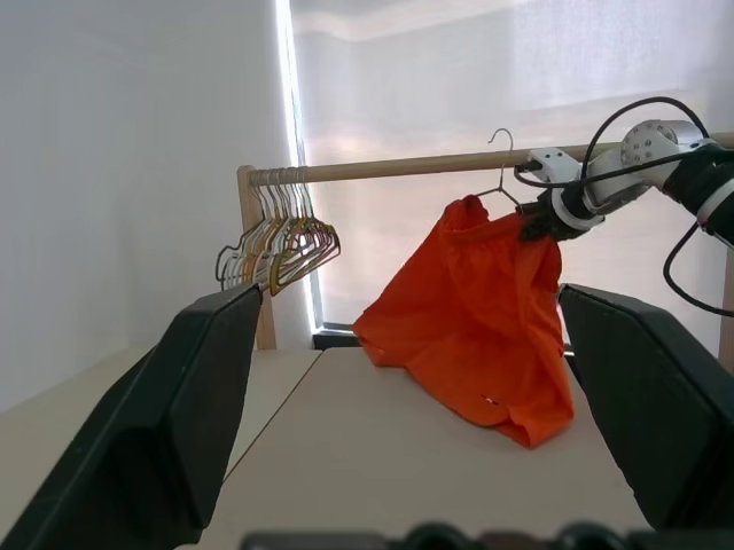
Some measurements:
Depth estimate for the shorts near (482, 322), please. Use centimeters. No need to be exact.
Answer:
65 cm
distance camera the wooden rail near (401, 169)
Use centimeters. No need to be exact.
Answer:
76 cm
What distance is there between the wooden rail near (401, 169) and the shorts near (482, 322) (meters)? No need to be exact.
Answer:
0.29 m
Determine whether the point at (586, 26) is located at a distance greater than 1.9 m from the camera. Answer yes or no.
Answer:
no
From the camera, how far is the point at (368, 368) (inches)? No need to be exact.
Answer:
27 in
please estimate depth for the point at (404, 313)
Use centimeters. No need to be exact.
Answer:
76 cm
